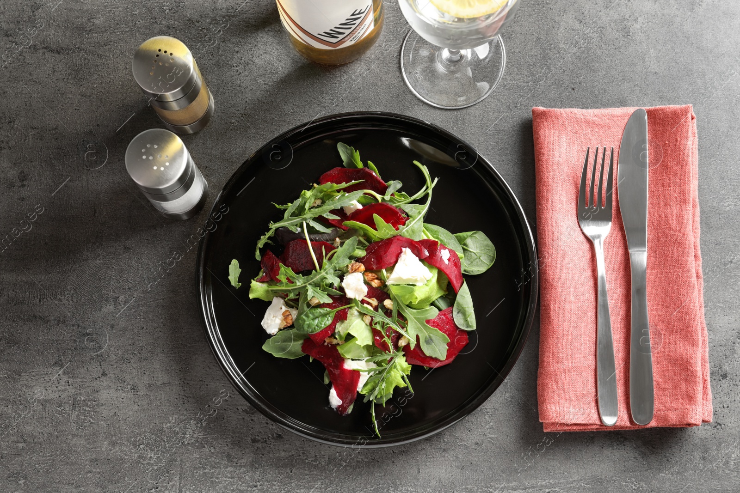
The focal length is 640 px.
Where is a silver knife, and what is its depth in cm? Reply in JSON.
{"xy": [637, 258], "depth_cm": 45.9}
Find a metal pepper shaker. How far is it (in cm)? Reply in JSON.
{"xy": [173, 84], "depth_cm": 42.8}
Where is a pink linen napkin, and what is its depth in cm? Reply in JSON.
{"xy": [581, 271], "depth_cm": 45.9}
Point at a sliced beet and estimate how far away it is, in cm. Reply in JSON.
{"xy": [335, 372], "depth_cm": 42.6}
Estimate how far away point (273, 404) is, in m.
0.450
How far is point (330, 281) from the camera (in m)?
0.410
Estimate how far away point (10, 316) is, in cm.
47.6
